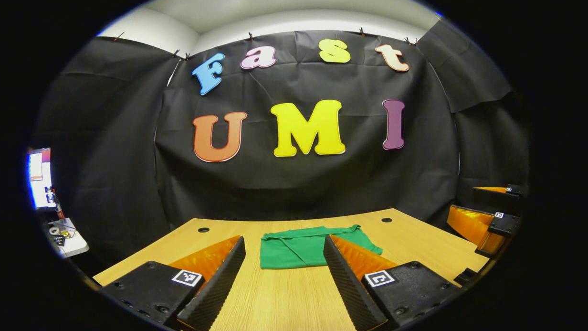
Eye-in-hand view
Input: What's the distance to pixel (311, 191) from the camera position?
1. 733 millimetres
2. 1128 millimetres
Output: 1. 733 millimetres
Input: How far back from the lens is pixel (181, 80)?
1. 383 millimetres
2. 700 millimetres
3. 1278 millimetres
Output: 2. 700 millimetres
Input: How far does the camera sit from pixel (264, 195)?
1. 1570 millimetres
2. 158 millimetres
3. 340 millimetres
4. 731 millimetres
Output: 4. 731 millimetres
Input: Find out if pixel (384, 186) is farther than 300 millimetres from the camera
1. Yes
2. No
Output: 1. Yes
